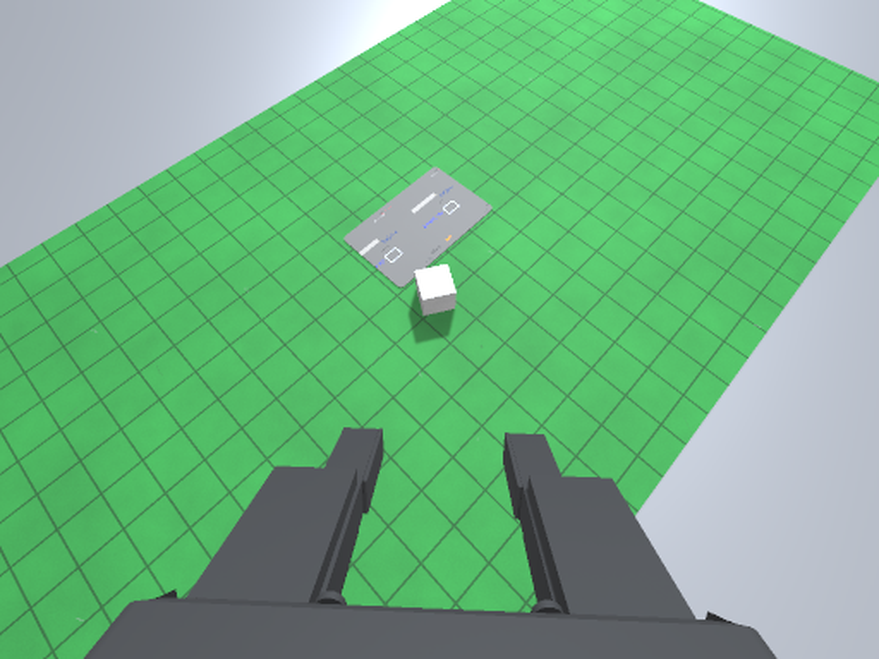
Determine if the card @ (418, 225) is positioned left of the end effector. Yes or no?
Yes
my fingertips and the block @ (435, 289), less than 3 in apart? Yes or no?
No
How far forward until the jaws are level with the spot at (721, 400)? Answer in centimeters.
8 cm
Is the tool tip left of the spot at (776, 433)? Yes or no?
Yes
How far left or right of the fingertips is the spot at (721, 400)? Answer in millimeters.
Right: 148 mm
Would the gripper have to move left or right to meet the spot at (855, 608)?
Right
